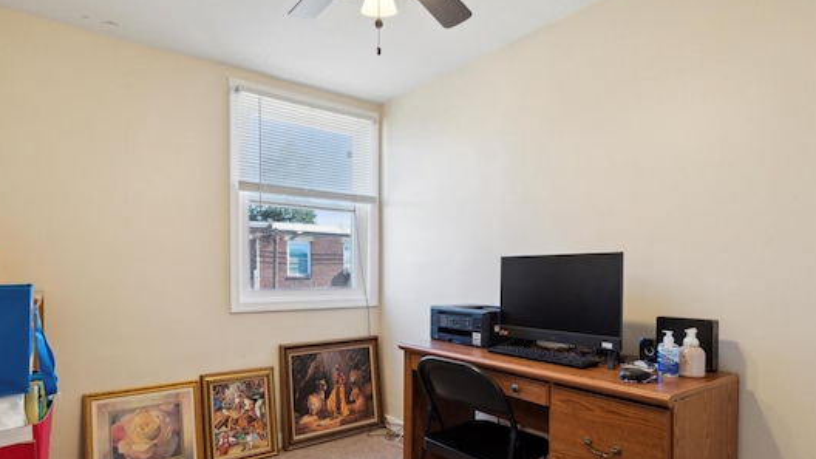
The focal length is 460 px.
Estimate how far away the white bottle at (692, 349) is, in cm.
166.6
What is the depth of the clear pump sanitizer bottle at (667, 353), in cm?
168.6
